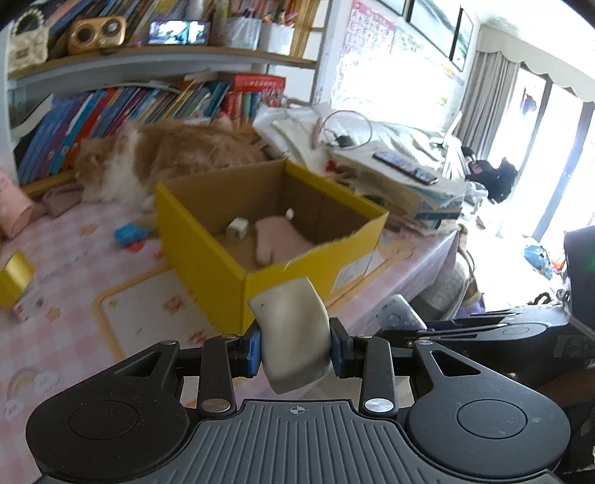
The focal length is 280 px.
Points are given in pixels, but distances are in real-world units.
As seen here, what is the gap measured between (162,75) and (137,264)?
673mm

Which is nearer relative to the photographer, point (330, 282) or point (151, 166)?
point (330, 282)

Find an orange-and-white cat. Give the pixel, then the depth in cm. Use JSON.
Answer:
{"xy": [156, 160], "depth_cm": 48.0}

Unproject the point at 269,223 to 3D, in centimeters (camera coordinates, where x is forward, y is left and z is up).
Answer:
(46.6, 5.0, 5.5)

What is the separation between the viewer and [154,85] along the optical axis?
21.67 inches

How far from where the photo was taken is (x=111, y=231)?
1.354 feet

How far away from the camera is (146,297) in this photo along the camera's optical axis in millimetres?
323

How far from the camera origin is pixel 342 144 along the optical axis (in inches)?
28.93

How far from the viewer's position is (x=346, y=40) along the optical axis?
1.124 meters

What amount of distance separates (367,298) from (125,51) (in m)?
0.711

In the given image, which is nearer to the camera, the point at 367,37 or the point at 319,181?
the point at 319,181

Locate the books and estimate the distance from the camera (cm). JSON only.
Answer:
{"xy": [112, 119], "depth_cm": 52.3}

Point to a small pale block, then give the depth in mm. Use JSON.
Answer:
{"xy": [237, 228], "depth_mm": 433}

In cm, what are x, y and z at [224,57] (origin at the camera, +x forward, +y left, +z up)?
(63.1, 21.5, 57.1)

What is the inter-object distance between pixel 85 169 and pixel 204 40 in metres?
0.426

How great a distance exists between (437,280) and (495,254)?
2.109 metres

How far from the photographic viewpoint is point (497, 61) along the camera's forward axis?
2.140 meters

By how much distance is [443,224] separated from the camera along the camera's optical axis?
0.647 metres

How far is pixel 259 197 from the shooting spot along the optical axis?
18.62 inches

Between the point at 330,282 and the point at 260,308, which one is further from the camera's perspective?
the point at 330,282
